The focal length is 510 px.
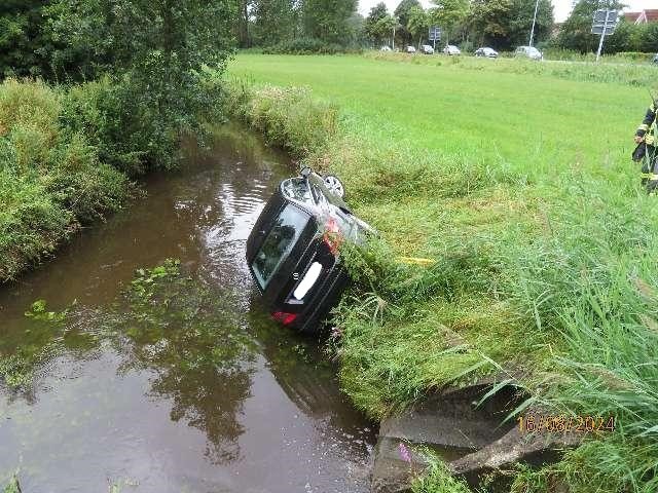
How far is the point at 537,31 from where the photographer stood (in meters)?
56.1

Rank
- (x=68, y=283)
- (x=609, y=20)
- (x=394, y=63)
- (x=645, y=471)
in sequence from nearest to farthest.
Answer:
(x=645, y=471) → (x=68, y=283) → (x=609, y=20) → (x=394, y=63)

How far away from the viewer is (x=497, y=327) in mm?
4422

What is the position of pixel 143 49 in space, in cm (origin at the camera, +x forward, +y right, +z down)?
(1152, -416, -441)

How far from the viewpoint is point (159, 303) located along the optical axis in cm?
693

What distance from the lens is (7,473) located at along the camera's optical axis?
4.38 meters

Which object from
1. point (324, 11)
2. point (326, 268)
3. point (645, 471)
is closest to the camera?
point (645, 471)

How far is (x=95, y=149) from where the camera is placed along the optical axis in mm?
10445

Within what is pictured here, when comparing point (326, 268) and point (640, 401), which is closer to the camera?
point (640, 401)

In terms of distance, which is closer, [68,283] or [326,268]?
[326,268]

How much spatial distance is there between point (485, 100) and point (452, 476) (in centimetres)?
1681

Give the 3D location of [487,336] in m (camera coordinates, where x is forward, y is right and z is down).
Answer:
(4.38, 1.36, 0.77)

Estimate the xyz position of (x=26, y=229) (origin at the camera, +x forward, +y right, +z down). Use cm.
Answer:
(770, -454, -25)

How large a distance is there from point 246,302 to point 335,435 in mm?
2667

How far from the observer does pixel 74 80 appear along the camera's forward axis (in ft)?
51.4

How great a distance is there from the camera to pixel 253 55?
47156 millimetres

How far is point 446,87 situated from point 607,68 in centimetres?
1121

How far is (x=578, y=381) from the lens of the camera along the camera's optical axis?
315cm

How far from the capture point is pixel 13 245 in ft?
24.4

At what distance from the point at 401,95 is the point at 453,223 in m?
13.7

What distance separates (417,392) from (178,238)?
6152 millimetres

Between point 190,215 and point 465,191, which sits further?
point 190,215

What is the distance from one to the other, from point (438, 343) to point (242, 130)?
14559 mm
